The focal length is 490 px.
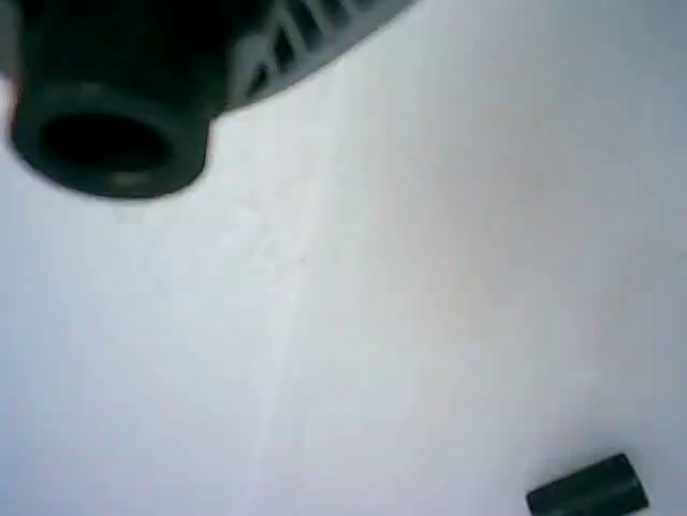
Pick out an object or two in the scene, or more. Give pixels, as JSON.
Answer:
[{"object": "held sleeve", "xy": [106, 133]}]

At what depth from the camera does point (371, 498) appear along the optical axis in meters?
0.267
